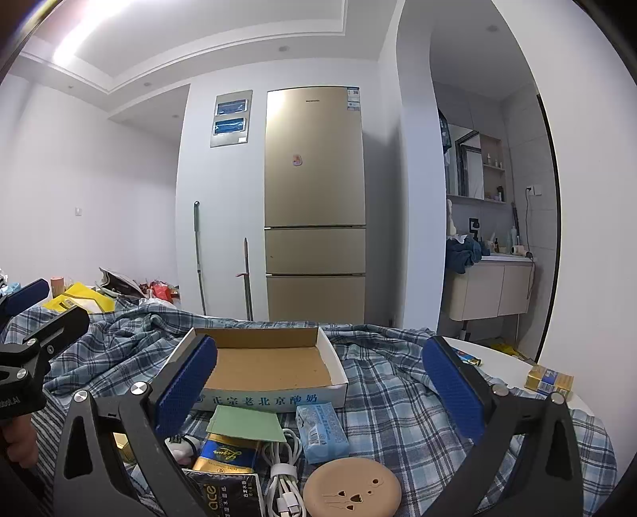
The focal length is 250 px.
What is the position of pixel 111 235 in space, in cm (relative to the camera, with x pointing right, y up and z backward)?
(-242.5, 35.4, -210.8)

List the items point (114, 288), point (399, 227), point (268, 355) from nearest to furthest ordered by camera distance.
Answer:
point (268, 355) → point (114, 288) → point (399, 227)

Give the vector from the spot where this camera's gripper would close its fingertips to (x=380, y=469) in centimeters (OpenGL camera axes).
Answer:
(5.4, -14.0, -2.3)

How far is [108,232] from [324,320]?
267.0 centimetres

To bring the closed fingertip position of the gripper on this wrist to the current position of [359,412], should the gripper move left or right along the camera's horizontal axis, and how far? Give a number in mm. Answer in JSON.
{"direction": "right", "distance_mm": 51}

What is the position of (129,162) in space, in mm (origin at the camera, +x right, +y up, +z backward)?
(-2379, 1306, -2217)

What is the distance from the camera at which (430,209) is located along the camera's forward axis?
124.9 centimetres

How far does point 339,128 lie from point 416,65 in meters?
0.787

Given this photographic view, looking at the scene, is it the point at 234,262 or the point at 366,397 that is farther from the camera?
the point at 234,262

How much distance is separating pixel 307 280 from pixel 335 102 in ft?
3.270

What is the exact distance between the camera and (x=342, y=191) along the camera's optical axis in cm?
120.0

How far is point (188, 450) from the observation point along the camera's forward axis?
15.7 centimetres

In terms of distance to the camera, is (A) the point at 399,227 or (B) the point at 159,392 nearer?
(B) the point at 159,392

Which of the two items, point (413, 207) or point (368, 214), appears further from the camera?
point (368, 214)

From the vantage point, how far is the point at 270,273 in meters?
1.275

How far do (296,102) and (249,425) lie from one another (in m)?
1.407

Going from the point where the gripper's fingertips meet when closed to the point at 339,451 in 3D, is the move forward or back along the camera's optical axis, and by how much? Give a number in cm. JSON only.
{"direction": "forward", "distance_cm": 5.2}

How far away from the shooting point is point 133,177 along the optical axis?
91.70 inches

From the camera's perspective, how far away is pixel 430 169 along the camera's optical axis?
121.6 cm

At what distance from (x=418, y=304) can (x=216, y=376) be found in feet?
4.122

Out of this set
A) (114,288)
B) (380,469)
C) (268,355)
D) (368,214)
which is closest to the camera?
(380,469)

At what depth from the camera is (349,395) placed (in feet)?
0.971

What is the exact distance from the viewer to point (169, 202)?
305.3 centimetres

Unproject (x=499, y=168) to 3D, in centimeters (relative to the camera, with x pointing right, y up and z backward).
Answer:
(154.3, 82.1, -152.4)

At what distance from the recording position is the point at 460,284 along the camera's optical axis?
1.307 m

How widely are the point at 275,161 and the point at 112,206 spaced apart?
237.8cm

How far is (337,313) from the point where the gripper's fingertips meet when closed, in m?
1.184
